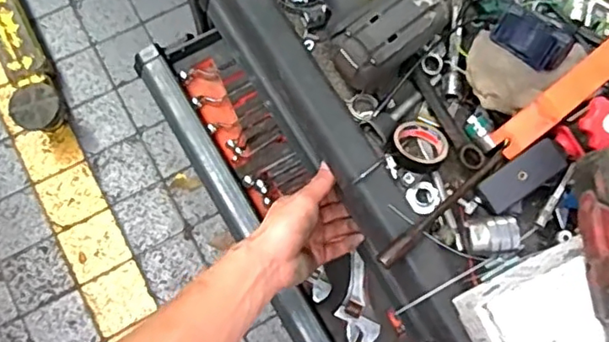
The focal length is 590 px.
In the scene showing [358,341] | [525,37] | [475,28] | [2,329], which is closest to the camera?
[525,37]

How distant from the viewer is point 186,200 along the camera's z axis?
1569mm

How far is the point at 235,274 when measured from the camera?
1.800ft

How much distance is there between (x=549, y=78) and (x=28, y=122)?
4.224ft

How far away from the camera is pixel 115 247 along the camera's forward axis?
153.0 centimetres

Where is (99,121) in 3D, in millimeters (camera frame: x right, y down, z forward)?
(-571, -137, 1631)

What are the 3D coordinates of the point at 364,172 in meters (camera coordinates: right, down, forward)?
(0.058, 0.001, 0.567)

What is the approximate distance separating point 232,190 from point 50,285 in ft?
2.992

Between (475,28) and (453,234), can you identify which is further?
(475,28)

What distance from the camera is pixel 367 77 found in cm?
56.4

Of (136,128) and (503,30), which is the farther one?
(136,128)

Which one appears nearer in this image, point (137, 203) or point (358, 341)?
point (358, 341)

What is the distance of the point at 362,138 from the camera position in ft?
1.926

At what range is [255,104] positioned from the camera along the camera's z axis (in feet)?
2.838

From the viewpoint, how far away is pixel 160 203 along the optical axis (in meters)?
1.561

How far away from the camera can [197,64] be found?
0.897 metres

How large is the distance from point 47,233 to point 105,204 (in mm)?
164

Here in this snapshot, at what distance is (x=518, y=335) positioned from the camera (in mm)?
463

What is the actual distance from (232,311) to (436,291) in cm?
18.8

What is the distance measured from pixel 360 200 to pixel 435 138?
0.330ft

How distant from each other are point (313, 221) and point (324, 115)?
0.109 metres

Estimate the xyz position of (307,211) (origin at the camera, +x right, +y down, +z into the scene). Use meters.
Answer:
(0.003, 0.041, 0.593)

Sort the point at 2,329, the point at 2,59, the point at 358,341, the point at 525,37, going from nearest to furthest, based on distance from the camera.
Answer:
the point at 525,37 → the point at 358,341 → the point at 2,329 → the point at 2,59
